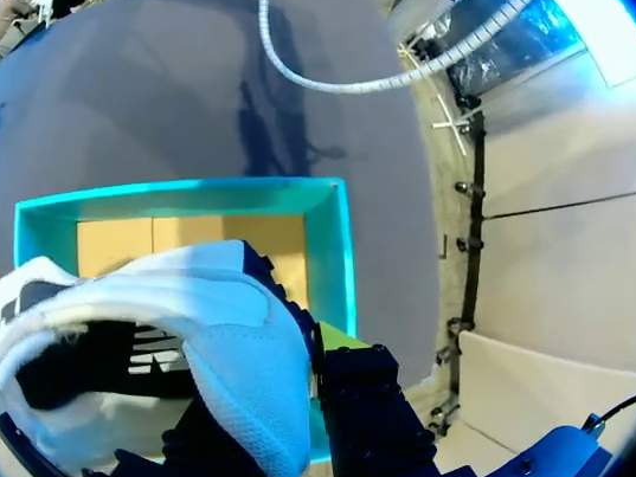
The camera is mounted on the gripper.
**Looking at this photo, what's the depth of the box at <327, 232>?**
25.0cm

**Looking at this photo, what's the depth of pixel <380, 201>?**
38.1cm

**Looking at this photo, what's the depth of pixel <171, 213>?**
26.8cm

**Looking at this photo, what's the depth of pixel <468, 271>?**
140.1cm

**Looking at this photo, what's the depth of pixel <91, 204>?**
17.1cm

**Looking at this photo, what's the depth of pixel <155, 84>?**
29.1cm

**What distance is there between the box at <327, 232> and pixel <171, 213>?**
19.1cm

